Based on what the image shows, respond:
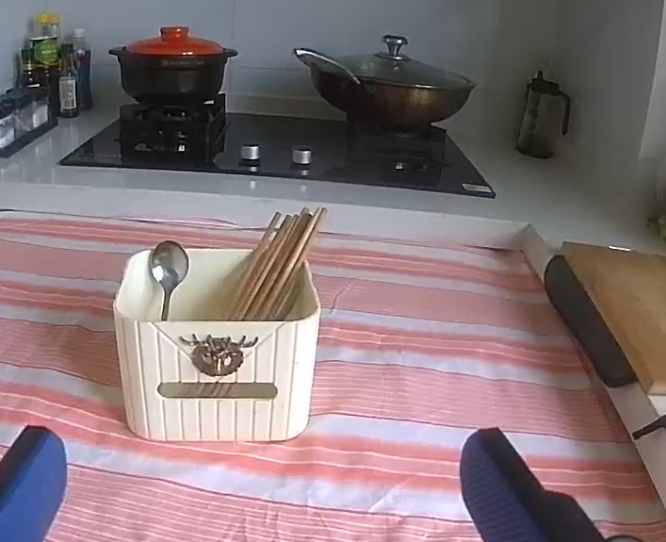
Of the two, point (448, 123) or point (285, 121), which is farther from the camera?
point (448, 123)

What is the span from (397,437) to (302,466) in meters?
0.09

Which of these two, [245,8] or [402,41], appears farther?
[245,8]

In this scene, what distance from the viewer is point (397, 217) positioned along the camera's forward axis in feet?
2.86

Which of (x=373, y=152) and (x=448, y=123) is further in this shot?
(x=448, y=123)

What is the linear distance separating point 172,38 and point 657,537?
3.560 feet

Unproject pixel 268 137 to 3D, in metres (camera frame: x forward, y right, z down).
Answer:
(1.149, -0.129, -0.271)

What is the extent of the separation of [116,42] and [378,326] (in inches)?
41.10

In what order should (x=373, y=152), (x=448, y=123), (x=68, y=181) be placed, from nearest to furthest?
(x=68, y=181)
(x=373, y=152)
(x=448, y=123)

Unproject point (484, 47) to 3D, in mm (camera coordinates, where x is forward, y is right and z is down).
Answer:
(1302, 379, -536)

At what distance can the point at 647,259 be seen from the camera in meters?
0.75

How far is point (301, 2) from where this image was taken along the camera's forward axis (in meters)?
1.25

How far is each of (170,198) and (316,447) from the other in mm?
502

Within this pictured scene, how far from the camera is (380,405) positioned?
0.55 meters

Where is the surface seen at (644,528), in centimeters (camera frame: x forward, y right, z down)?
(42.3, 28.3, 22.4)

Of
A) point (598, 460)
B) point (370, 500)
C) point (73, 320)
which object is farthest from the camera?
point (73, 320)

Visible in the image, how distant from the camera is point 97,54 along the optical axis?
1.28 meters

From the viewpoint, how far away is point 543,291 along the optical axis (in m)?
0.80

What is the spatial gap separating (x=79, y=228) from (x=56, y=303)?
221 mm

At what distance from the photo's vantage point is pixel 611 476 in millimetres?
481

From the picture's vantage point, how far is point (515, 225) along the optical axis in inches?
34.58

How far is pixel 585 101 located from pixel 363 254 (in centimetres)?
67.5

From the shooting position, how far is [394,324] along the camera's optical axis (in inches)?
26.78
